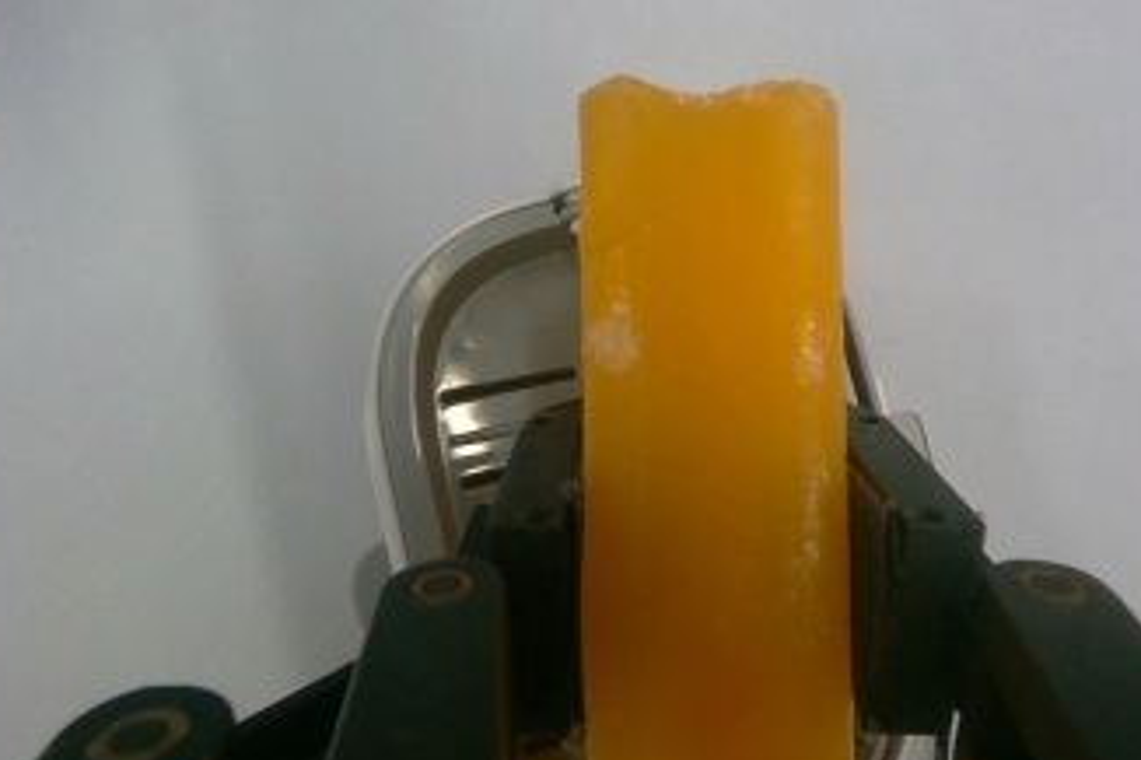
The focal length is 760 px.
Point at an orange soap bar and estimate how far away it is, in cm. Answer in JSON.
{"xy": [712, 271], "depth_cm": 8.0}
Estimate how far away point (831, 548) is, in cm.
8.1
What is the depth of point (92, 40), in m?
0.187
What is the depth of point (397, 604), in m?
0.068
